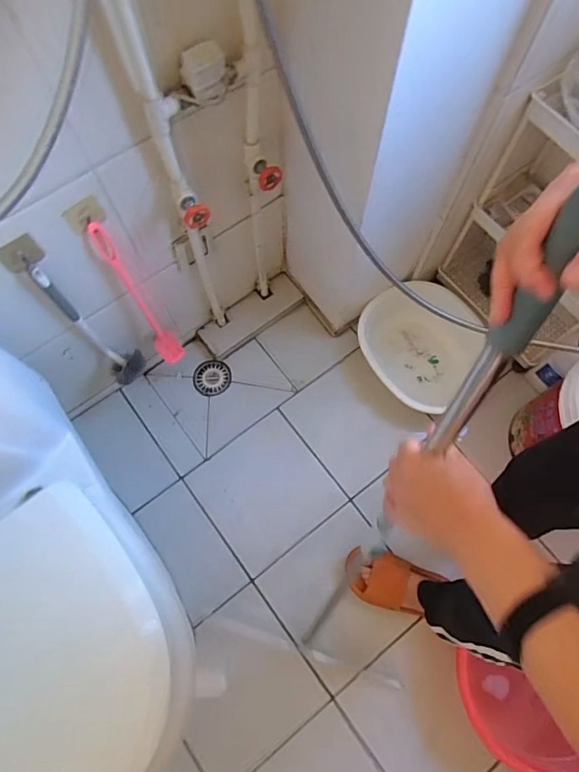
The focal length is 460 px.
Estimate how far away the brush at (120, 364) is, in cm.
92.8
